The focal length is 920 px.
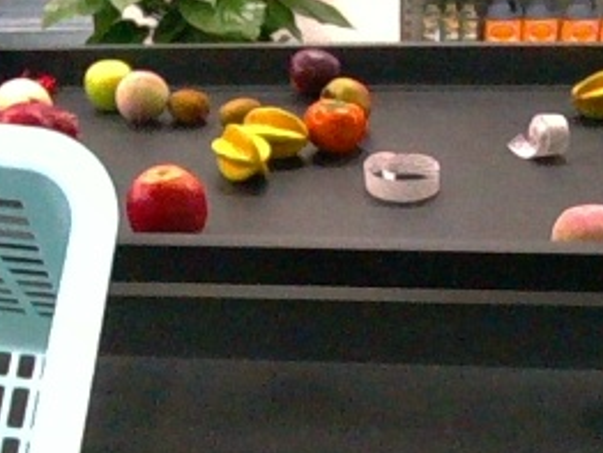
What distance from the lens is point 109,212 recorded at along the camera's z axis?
33.8cm

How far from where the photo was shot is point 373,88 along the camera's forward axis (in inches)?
59.42

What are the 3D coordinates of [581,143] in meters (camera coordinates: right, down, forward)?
(0.389, -0.114, 1.271)

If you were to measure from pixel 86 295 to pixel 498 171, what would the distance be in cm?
94.8

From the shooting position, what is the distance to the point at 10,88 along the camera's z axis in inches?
54.02

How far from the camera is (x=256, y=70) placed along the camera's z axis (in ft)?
5.146

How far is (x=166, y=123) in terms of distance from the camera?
1.398m

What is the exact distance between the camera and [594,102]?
133.5 centimetres

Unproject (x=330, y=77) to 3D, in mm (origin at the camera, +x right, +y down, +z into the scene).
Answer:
(47, -238, 1489)

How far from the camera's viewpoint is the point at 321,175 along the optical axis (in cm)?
120.7

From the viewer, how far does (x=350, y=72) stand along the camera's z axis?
5.071 ft

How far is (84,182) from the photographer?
1.126ft

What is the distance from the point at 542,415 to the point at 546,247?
0.186m

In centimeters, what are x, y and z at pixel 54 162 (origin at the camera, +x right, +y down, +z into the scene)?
(-9.2, -2.4, 34.8)
